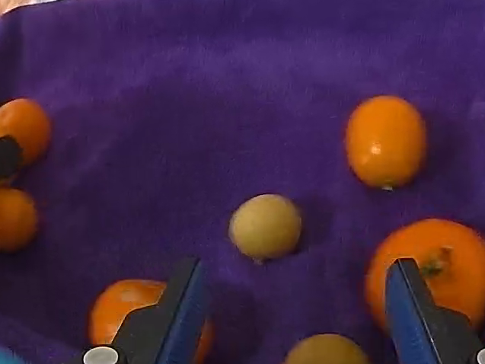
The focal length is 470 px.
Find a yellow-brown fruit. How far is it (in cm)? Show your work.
Position in the image: (265, 226)
Edges: (228, 237), (301, 218)
Span in the image = sqrt((301 - 228)**2 + (237 - 218)**2) = 75 px
Real span ~ 2.8 cm
Depth = focal length * real span / span in the image = 470 * 2.8 / 75 = 17.5 cm
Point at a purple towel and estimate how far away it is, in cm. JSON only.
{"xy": [211, 73], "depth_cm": 24.9}
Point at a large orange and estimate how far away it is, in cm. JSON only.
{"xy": [440, 263], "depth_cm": 12.5}
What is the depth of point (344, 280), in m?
0.16
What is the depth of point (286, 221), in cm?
16.7
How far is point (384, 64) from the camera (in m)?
0.23
